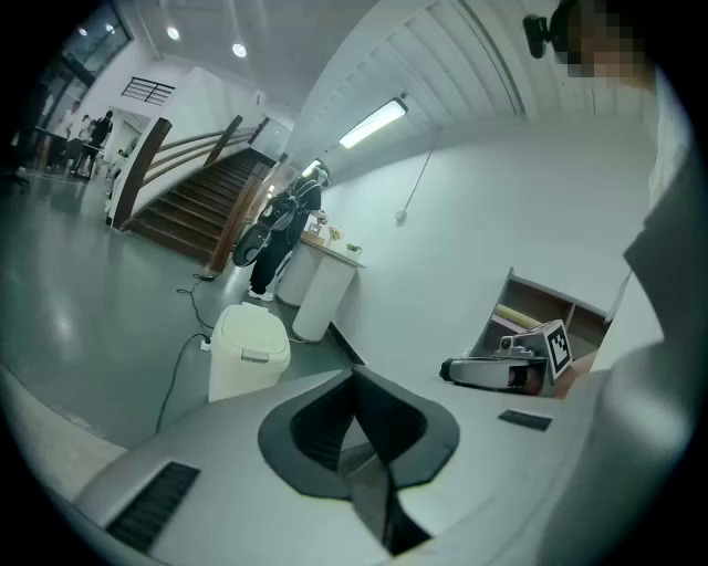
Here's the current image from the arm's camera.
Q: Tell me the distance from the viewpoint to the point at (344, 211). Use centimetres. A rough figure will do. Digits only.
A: 261
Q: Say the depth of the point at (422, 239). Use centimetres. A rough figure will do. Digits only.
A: 127
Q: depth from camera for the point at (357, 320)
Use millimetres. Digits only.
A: 1550
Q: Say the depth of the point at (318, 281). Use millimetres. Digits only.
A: 1339
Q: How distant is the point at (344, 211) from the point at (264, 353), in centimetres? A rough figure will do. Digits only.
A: 259
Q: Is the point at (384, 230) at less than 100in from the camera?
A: yep
